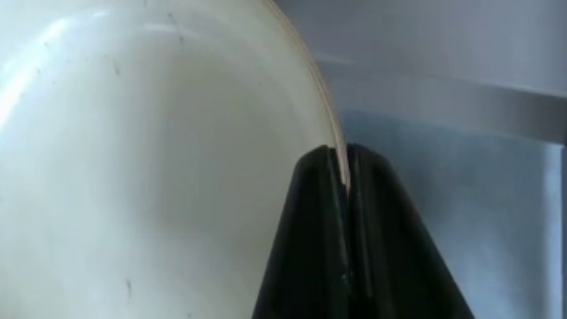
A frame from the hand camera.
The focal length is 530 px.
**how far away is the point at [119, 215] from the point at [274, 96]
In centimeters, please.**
Estimated: 6.5 cm.

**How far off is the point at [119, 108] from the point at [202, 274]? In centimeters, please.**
Close to 5.9 cm.

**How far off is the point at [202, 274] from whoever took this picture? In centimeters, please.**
About 16.5 cm.

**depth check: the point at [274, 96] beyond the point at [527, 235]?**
No

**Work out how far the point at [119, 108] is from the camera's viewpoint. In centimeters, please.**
Around 17.0 cm.

